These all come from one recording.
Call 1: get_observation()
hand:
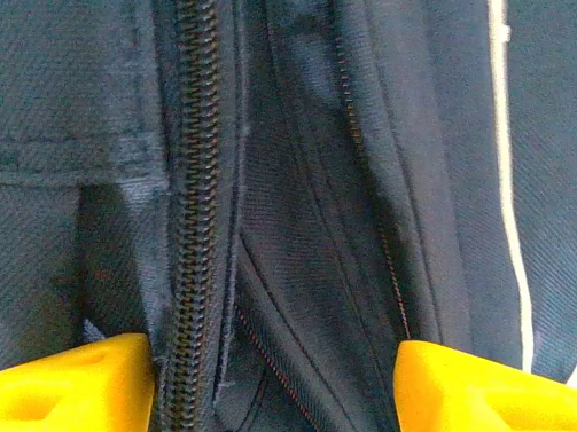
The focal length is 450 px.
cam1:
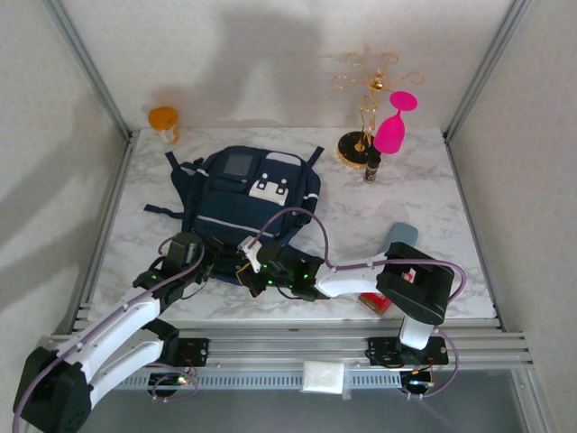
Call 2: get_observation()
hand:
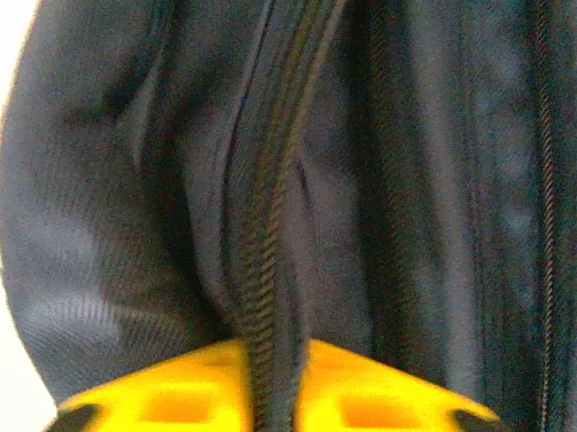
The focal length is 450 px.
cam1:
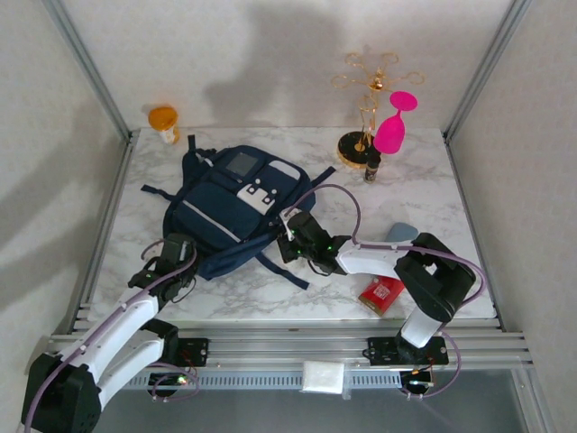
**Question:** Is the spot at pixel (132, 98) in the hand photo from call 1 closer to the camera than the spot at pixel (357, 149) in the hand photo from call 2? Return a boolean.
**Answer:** true

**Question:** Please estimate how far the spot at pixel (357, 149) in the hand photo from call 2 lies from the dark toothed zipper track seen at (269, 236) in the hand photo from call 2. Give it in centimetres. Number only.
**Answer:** 5.8

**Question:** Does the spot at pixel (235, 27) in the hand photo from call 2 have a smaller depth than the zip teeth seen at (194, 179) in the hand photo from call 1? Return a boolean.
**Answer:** false

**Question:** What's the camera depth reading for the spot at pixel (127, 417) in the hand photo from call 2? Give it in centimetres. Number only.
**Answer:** 6.1

